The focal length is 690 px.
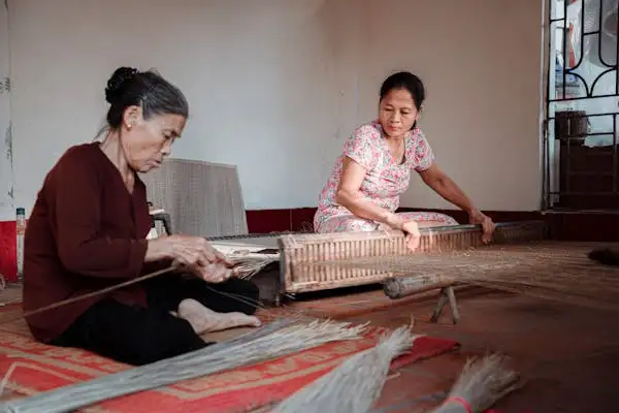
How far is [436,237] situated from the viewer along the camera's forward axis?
2.90 meters

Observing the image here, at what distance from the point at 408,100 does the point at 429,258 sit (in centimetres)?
86

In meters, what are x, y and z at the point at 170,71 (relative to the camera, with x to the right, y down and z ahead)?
(-0.86, -0.84, 4.28)

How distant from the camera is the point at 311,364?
5.93ft

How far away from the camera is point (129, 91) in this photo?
6.44ft

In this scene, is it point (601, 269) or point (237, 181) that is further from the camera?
point (237, 181)

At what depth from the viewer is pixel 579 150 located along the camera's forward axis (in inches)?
166

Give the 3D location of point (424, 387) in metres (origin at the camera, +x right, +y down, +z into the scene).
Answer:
(0.28, 0.44, 1.67)

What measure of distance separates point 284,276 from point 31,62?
1.99 meters

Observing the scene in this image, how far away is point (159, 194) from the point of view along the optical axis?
149 inches

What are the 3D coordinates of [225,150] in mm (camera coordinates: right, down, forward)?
(-567, -379, 4629)

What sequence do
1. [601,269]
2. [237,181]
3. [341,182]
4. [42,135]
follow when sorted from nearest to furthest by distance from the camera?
[601,269], [341,182], [42,135], [237,181]

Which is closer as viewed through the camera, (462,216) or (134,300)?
(134,300)

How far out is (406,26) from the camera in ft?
16.8

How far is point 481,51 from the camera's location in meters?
4.69

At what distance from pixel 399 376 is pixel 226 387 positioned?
45cm

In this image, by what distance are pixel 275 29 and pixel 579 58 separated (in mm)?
2070

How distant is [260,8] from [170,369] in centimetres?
368

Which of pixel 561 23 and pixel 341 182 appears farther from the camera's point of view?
pixel 561 23

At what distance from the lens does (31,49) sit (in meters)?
3.64

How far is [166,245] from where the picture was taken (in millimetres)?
1845

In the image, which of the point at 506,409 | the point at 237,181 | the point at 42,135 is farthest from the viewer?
the point at 237,181

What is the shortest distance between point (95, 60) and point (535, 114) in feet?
8.88
